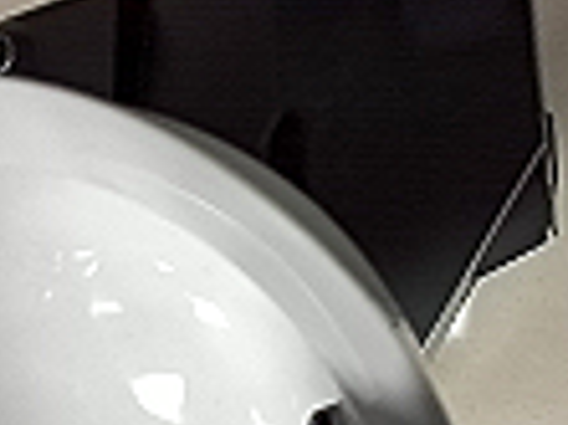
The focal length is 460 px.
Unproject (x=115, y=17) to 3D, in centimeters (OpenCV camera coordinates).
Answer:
(-19.0, -22.0, 53.5)

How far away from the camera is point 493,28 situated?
1.238 ft

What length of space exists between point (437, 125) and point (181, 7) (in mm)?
352

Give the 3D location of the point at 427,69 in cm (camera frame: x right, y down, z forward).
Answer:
(12.1, -12.1, 39.0)

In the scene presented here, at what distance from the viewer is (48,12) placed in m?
0.570

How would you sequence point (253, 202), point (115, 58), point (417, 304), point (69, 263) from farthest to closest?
1. point (115, 58)
2. point (417, 304)
3. point (69, 263)
4. point (253, 202)

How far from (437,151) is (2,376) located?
1.075 feet

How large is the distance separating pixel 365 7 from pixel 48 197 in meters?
0.358

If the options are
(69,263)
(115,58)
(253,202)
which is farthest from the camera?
(115,58)

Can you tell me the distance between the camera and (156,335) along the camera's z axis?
15.8 cm

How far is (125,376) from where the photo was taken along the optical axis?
0.533 feet

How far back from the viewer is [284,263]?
11.9 cm

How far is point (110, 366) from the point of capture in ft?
0.534

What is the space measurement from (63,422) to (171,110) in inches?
16.35

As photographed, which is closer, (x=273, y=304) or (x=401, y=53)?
(x=273, y=304)

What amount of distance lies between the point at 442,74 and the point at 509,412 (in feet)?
1.649

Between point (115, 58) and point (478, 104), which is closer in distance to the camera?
point (478, 104)

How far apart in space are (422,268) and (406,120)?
0.126 meters

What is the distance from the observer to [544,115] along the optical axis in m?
0.359

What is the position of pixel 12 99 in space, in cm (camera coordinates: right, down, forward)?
(-6.9, -2.9, 12.2)

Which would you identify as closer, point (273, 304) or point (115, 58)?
point (273, 304)

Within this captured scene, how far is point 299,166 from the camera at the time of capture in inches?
16.29

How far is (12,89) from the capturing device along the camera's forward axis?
0.399 feet
